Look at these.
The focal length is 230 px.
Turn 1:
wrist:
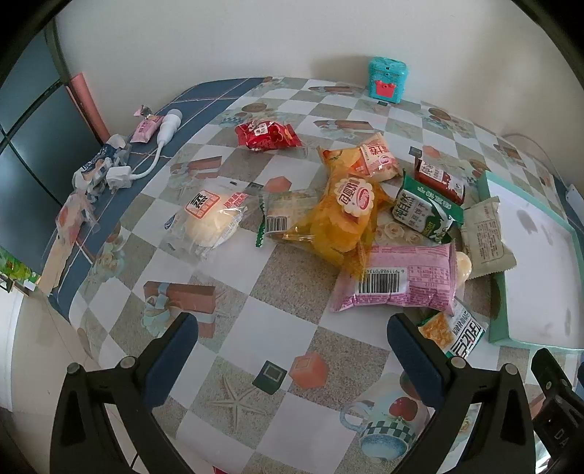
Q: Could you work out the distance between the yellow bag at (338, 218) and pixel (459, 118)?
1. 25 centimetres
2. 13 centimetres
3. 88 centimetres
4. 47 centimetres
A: 4
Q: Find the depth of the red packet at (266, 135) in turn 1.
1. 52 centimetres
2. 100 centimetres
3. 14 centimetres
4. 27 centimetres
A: 4
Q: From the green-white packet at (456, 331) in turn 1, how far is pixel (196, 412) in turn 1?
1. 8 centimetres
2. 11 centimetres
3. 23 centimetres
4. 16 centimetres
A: 3
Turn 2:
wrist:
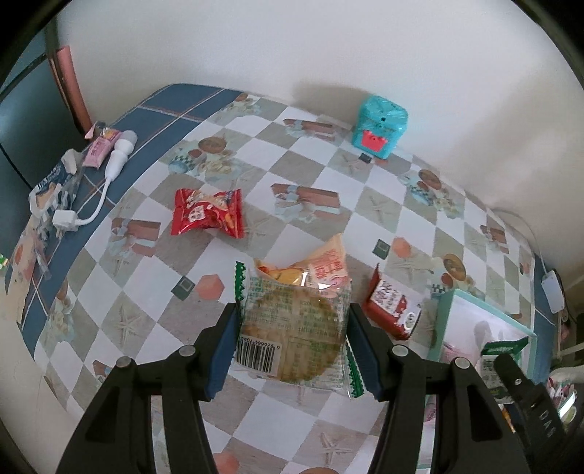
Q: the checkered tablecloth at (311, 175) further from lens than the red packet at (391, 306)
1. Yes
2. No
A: 1
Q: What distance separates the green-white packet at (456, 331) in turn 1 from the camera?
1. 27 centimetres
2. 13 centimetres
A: 2
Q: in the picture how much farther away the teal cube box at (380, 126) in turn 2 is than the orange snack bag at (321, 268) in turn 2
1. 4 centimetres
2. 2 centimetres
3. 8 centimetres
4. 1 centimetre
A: 3
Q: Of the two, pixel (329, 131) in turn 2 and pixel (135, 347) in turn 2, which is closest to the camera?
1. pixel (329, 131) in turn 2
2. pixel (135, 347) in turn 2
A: 2
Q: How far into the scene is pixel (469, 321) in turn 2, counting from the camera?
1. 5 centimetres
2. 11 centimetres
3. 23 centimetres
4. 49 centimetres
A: 3
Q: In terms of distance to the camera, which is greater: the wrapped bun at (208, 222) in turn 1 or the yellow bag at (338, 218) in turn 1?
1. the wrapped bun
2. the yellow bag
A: 1
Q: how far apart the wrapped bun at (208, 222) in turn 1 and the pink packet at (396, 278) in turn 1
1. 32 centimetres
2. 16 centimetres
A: 2
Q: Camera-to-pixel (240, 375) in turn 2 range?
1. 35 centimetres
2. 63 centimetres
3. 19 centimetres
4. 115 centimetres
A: 3
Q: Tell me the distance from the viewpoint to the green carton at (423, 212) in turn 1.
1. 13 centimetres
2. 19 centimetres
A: 2
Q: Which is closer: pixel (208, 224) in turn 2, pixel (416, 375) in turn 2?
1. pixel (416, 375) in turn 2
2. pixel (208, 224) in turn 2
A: 1
